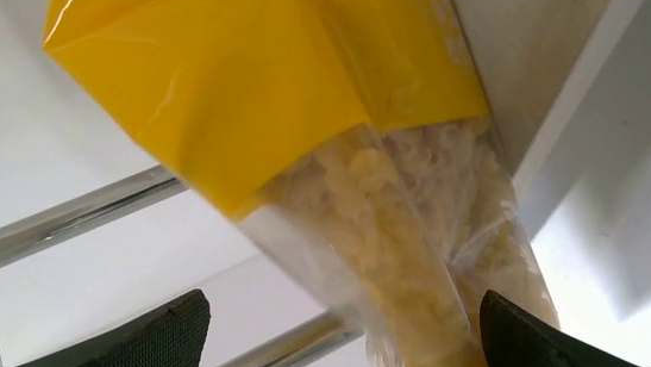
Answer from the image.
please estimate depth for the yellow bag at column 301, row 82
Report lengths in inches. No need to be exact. 5 inches.
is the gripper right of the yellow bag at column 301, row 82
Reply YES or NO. YES.
